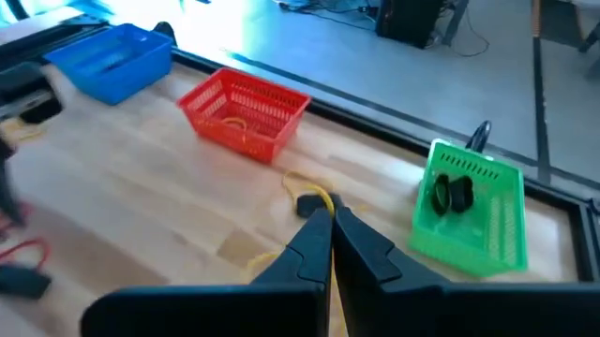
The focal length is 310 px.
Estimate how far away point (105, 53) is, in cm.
52.6
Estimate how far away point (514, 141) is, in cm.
192.6
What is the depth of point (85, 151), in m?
0.404
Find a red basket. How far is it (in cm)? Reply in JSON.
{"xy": [242, 110], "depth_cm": 48.6}
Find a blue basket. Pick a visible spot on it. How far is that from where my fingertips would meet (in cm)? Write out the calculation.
Where the fingertips would meet: pixel (335, 221), depth ≈ 10.9 cm
Blue basket: pixel (117, 50), depth ≈ 54.1 cm
Forward = object depth − fingertip depth = 54.1 − 10.9 = 43.2 cm
Right of the fingertips ≈ -34.9 cm
Down from the fingertips ≈ -23.4 cm
Total distance = √(forward² + right² + down²) = √(43.2² + (-34.9)² + (-23.4)²) = 60.3 cm
